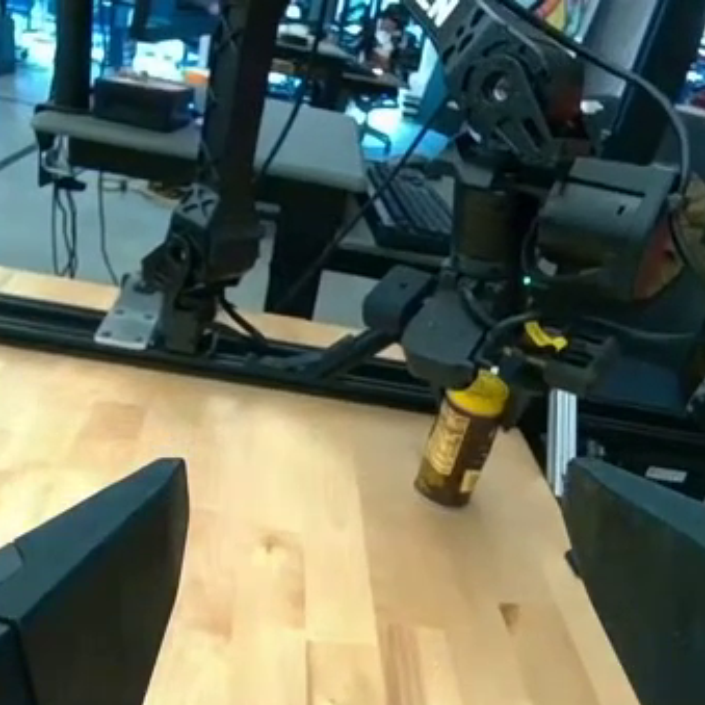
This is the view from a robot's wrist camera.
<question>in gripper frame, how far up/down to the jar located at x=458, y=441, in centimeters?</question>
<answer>down: 17.3</answer>
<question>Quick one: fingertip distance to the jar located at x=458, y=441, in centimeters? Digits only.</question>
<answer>44.2</answer>
